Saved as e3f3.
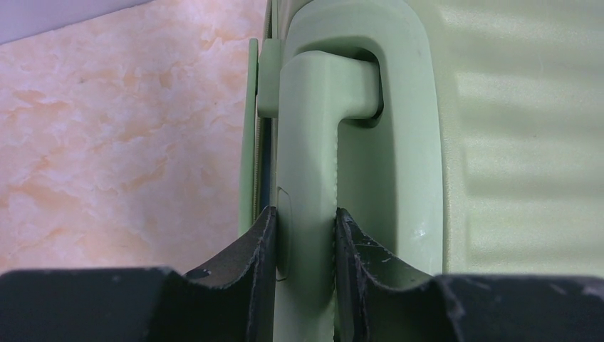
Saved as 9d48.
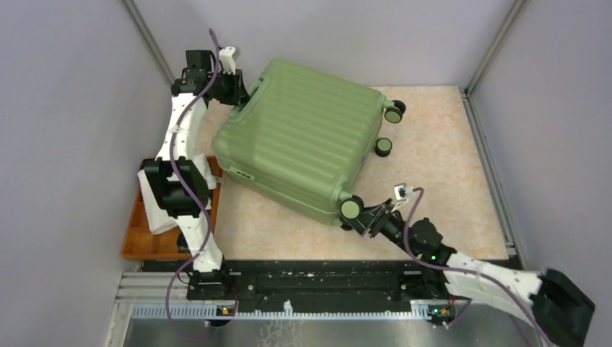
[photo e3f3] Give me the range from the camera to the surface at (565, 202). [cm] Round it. 17 cm
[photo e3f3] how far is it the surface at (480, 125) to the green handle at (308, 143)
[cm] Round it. 9 cm
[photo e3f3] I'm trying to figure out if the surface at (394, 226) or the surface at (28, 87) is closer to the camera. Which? the surface at (394, 226)
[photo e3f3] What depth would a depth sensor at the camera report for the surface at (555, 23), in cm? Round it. 17 cm
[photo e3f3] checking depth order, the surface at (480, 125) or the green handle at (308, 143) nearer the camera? the green handle at (308, 143)
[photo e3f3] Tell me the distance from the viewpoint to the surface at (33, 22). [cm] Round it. 31 cm
